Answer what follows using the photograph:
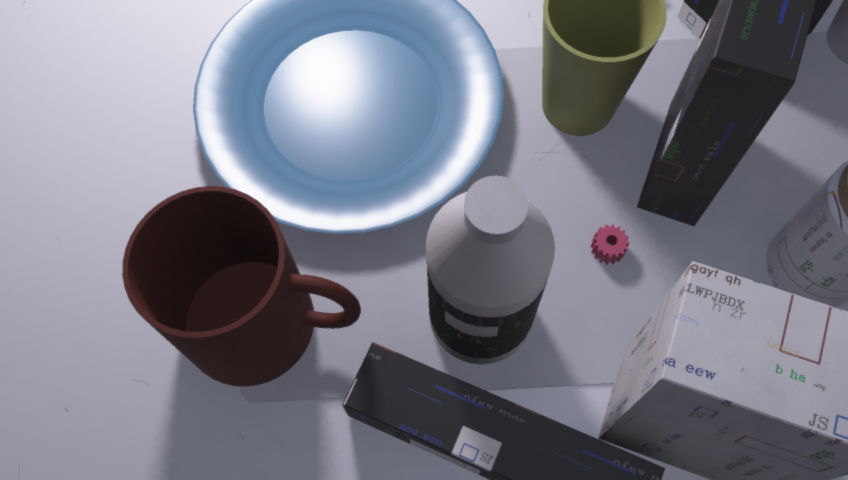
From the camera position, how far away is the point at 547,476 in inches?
18.73

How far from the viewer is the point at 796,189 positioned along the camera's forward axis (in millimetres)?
581

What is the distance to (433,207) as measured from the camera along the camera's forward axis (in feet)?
1.834

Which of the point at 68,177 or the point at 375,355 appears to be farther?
the point at 68,177

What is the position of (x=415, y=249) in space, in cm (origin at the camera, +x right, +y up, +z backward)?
(-0.6, -0.6, -56.9)

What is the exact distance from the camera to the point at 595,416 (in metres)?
0.526

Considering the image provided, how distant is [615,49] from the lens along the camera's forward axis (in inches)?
22.73

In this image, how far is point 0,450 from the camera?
20.66 inches

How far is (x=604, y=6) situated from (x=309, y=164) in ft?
0.742

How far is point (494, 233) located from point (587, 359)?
18.5 centimetres

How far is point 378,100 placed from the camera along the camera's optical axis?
610 millimetres

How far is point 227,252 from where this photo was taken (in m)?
0.543

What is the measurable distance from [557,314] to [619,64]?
0.163 meters

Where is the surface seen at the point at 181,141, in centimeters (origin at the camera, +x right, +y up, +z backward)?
(-17.5, 7.1, -60.6)

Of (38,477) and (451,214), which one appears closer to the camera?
(451,214)

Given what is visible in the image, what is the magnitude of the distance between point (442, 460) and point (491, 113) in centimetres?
23.7

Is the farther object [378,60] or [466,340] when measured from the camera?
[378,60]
